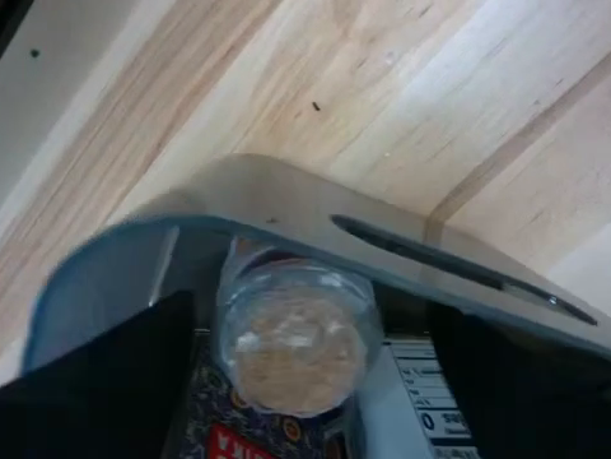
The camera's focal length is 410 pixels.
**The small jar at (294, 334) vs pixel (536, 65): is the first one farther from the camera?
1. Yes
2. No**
2. No

